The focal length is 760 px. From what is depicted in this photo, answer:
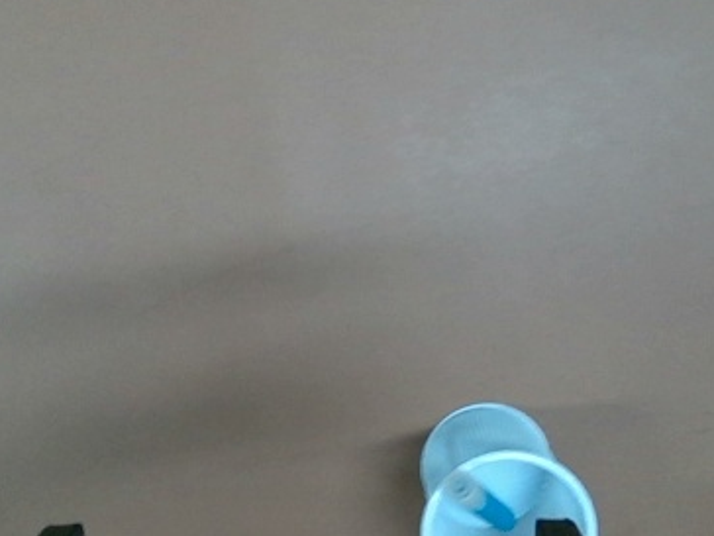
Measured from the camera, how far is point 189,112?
47.1 cm

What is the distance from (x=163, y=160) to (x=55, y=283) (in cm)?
10.6

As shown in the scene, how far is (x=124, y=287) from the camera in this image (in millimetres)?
484

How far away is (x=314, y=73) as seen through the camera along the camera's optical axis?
0.47 metres

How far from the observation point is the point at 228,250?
0.48m

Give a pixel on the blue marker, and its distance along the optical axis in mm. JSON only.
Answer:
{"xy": [481, 499], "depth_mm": 477}

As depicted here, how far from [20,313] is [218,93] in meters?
0.19

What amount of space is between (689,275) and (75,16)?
413 millimetres

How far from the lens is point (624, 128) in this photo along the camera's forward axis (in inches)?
18.14

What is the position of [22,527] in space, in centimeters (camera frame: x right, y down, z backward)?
(-22.1, 17.1, -50.2)

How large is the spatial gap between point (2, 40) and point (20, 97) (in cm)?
3.7

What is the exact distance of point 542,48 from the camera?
45.8 centimetres

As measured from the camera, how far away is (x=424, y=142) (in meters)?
0.47

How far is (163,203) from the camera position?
18.79 inches

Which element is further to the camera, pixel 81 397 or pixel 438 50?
pixel 81 397

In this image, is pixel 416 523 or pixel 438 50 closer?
pixel 438 50

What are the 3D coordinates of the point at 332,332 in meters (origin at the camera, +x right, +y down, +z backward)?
(-0.015, 0.041, -0.481)
